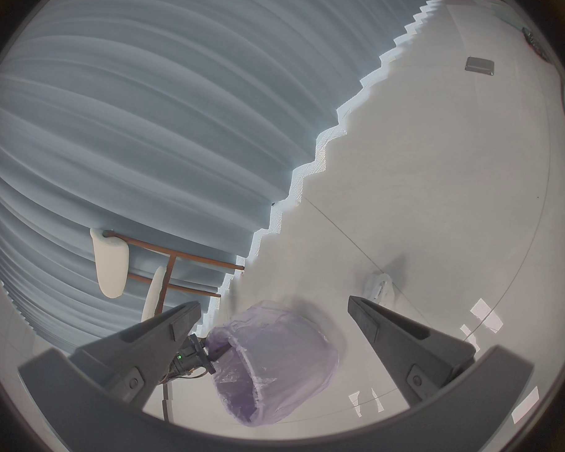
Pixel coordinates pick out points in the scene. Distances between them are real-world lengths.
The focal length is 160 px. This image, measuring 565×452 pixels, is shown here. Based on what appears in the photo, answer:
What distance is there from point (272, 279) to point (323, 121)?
0.694 meters

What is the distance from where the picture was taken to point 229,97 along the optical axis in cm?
41.2

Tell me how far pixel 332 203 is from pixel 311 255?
0.623 ft

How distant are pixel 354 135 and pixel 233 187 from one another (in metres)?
0.531

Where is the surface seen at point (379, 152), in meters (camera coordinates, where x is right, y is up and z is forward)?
(0.299, 0.226, 0.423)

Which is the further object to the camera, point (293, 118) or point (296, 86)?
point (293, 118)

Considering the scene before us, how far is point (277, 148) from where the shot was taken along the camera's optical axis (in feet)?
2.043

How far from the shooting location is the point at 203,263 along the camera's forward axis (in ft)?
2.490

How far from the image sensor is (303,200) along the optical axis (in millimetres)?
655

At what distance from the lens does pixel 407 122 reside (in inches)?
14.07

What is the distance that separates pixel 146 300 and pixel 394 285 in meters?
0.751

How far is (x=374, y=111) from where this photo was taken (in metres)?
0.466

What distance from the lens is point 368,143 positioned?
465 millimetres

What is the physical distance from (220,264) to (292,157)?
2.068 feet

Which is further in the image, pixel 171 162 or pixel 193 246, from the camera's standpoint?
pixel 193 246

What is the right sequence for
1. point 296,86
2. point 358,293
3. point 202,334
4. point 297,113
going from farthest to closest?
point 202,334, point 297,113, point 296,86, point 358,293

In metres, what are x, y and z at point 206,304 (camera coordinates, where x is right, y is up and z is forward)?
(-0.540, -0.560, 1.002)

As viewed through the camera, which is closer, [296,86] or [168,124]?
[168,124]

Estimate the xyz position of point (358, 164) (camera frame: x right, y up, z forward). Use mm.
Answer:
(249, 201, 480)

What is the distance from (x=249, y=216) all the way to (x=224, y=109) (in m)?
0.439

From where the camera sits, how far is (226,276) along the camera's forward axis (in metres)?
0.969

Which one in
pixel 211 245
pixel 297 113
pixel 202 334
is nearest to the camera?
pixel 297 113

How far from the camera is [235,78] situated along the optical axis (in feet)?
1.372
